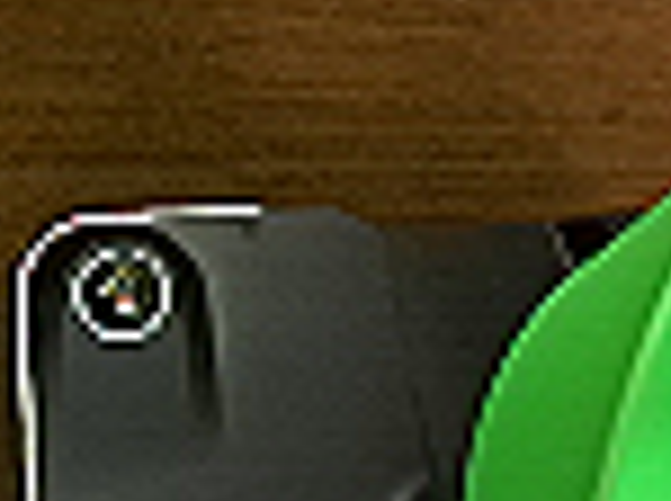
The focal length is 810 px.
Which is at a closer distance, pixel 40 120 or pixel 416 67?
pixel 40 120

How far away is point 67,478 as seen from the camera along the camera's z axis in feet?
1.437

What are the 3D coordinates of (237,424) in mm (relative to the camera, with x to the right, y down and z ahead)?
(-57, 102, 472)

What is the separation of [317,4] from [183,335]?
0.516m

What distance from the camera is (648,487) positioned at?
0.545 feet

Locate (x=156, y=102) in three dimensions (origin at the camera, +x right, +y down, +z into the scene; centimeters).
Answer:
(-15.2, -12.6, 71.8)

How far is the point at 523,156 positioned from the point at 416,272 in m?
0.300

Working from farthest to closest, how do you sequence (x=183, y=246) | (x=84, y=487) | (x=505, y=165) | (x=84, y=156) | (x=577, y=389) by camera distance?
(x=505, y=165)
(x=84, y=156)
(x=183, y=246)
(x=84, y=487)
(x=577, y=389)

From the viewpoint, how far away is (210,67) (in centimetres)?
78.0

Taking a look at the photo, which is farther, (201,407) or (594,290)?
(201,407)

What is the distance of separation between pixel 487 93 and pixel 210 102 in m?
0.325

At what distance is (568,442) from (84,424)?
14.77 inches

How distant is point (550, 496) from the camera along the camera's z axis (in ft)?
0.415

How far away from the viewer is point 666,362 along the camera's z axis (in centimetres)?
16.9

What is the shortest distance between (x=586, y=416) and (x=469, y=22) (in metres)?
0.867

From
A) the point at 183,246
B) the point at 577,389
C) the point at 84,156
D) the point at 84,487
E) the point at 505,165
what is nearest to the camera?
the point at 577,389

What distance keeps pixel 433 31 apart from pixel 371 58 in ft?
0.304

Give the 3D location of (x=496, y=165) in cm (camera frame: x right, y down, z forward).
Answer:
(17.1, -8.9, 85.6)

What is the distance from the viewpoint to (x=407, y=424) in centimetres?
50.1

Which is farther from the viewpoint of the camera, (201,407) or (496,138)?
(496,138)

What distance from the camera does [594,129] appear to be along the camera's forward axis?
0.917 m

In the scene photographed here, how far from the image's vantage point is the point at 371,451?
48.7 cm

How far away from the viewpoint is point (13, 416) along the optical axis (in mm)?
505
